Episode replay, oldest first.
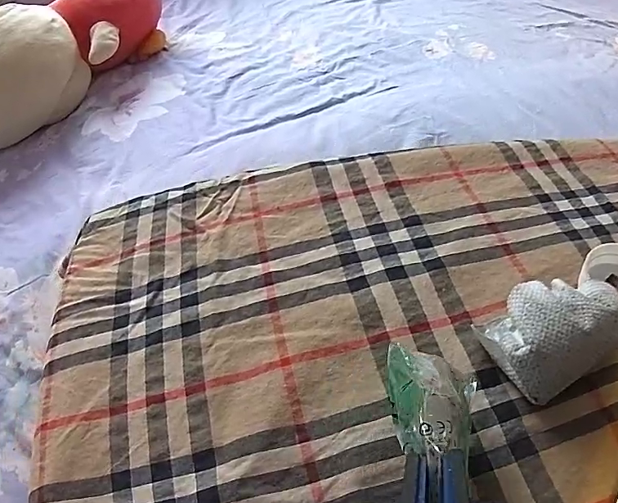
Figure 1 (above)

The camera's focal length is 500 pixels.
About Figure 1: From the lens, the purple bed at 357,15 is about 38.6 inches away.
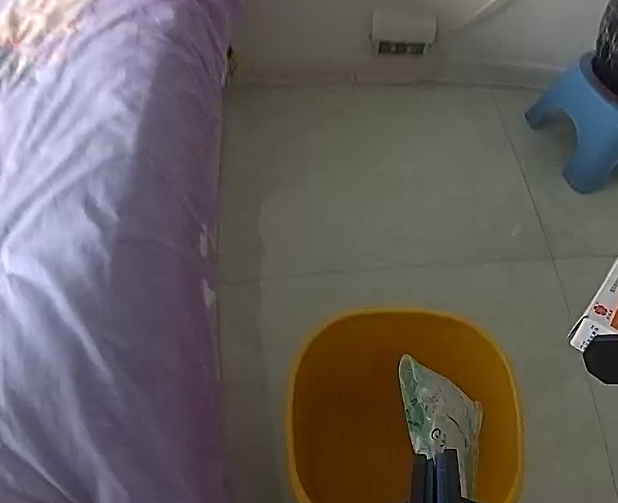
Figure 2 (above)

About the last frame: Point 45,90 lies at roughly 19.1 inches from the camera.
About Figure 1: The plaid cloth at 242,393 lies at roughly 6.7 inches from the camera.
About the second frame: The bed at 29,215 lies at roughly 15.3 inches from the camera.
